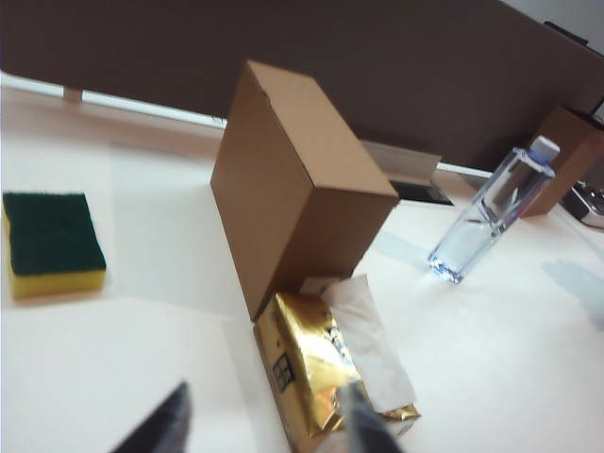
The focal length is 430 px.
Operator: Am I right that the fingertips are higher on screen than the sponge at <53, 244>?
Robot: No.
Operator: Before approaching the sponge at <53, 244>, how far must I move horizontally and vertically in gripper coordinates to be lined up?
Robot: It's 216 millimeters left and 115 millimeters down in the gripper's frame.
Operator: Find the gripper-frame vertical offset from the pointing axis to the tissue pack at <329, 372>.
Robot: Move the gripper 195 millimeters down.
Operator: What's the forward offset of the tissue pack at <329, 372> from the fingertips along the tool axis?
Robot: 186 millimeters along the approach axis.
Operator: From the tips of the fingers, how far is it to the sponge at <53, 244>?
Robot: roughly 353 millimeters
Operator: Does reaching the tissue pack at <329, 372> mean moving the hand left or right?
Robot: I'd say right.
